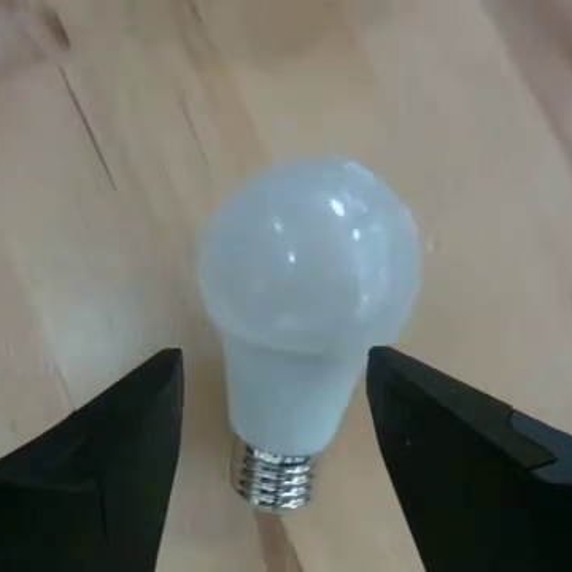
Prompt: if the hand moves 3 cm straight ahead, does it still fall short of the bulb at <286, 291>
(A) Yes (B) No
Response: A

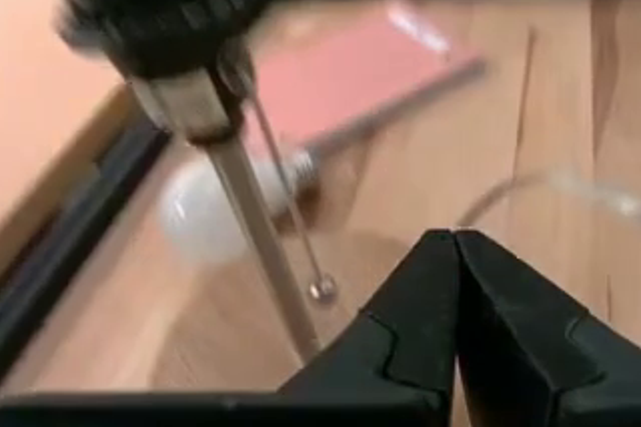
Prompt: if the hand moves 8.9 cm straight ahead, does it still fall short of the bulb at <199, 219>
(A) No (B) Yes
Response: B

